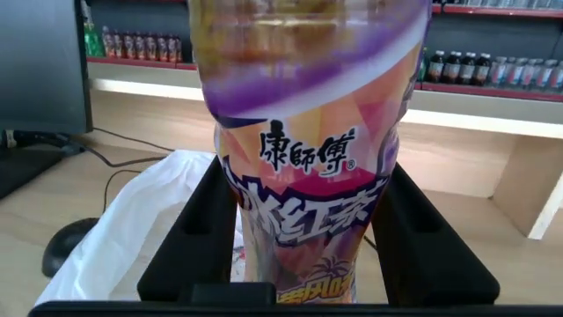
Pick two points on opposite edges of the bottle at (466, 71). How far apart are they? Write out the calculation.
Real span ≈ 17.4 cm
Opposite edges: (463, 84), (471, 52)
Span in the image = √((471 - 463)² + (84 - 52)²) = 33 px
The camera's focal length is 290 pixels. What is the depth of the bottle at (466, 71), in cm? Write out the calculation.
Depth = focal length · real span / span in the image = 290 · 17.4 / 33 = 152.9 cm
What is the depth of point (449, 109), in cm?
39.9
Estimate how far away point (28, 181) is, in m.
0.493
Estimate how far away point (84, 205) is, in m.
0.450
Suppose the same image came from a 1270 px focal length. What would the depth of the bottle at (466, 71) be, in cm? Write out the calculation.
Depth = focal length · real span / span in the image = 1270 · 17.4 / 33 = 669.6 cm
